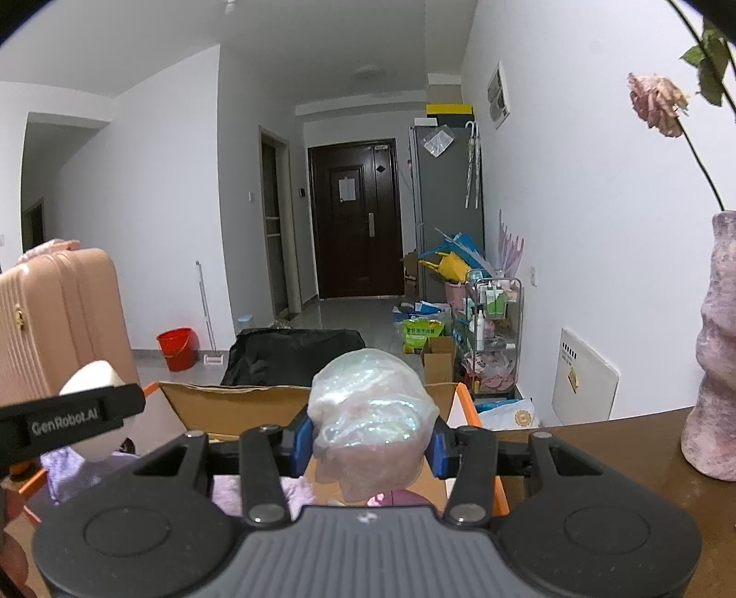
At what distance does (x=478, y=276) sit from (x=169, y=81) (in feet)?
9.845

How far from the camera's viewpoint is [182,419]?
1.125ft

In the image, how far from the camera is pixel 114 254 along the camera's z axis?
250.7 cm

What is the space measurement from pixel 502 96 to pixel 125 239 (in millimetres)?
3139

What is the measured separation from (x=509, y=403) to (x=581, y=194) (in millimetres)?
1036

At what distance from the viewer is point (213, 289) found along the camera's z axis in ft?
8.220

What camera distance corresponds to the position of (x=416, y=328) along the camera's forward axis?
2.453m

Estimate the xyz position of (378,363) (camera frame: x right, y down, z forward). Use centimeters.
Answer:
(0.3, 1.2, 13.0)

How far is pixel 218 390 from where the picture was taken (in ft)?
1.069

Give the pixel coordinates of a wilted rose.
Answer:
[658, 106]

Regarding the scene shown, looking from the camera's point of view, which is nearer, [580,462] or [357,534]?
[357,534]

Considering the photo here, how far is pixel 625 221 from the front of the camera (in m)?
0.662

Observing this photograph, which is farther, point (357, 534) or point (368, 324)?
point (368, 324)

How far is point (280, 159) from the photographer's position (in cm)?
352.6

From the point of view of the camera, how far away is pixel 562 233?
109.1 cm

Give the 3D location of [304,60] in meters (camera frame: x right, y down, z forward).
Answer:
(-0.629, -2.637, 2.507)

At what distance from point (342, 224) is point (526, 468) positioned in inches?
180.28

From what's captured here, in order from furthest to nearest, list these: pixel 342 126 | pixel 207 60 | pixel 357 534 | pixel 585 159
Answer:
pixel 342 126
pixel 207 60
pixel 585 159
pixel 357 534
